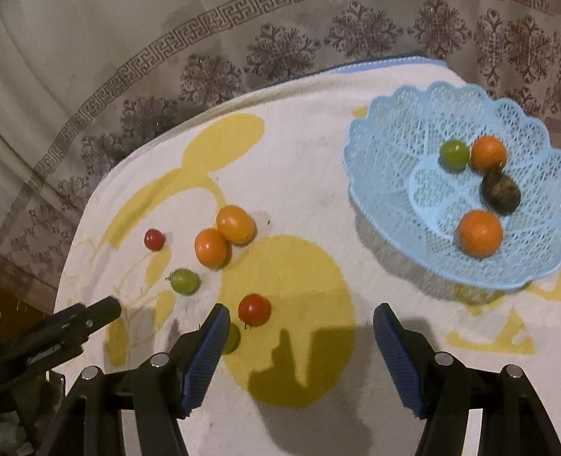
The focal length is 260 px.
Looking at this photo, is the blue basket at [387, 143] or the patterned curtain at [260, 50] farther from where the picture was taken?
the patterned curtain
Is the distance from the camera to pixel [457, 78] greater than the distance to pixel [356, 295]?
yes
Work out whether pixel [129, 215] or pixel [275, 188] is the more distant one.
pixel [129, 215]
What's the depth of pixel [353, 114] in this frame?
around 29 centimeters
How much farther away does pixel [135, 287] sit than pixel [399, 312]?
around 13 centimeters
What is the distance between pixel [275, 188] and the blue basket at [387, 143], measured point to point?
around 13 centimeters
